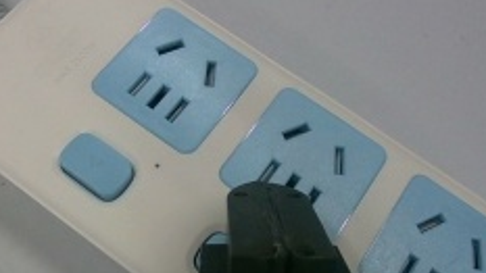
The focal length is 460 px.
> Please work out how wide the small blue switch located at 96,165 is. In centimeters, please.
Something like 1.3 centimeters.
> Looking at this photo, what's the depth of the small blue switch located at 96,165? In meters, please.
I'd say 0.114 meters.
